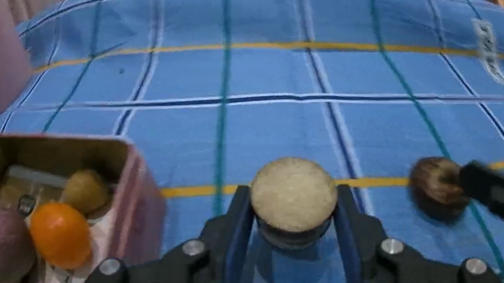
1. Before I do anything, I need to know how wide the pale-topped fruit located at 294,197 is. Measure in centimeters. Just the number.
3.2
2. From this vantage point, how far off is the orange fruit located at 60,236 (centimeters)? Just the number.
9.4
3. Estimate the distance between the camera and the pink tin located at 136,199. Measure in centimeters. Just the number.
10.9
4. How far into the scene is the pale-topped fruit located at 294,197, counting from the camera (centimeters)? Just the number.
10.5
